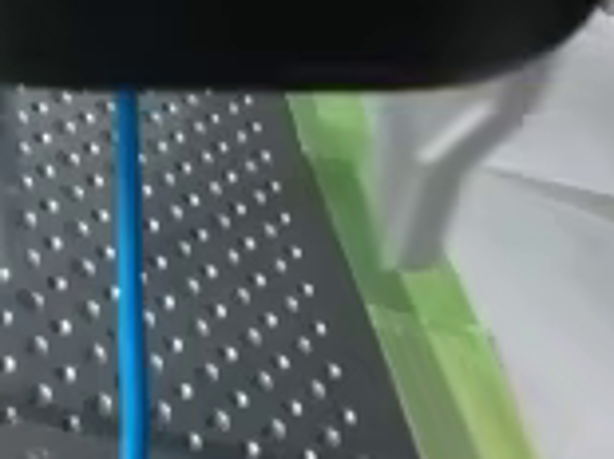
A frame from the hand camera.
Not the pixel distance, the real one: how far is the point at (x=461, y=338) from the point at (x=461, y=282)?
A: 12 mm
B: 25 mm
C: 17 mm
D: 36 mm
D
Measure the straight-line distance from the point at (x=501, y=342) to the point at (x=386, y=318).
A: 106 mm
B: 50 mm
B
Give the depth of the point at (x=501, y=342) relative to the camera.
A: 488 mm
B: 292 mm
A
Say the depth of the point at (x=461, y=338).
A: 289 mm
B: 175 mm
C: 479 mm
C
